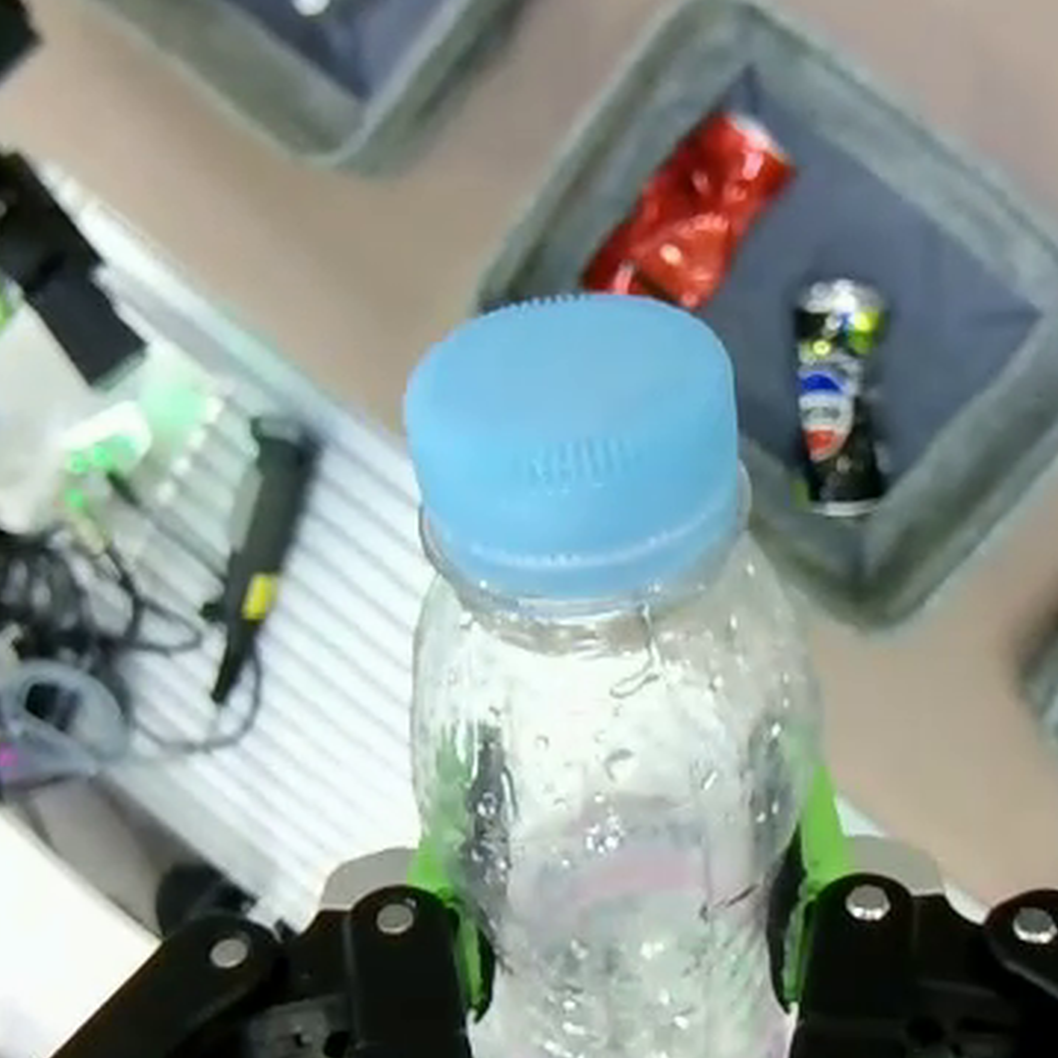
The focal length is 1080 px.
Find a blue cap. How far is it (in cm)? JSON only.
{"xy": [570, 422], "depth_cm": 9.2}
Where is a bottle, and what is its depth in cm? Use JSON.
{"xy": [617, 691], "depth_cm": 10.3}
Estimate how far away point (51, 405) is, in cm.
74.4
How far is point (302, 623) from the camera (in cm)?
87.9
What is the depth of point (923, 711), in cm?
61.9
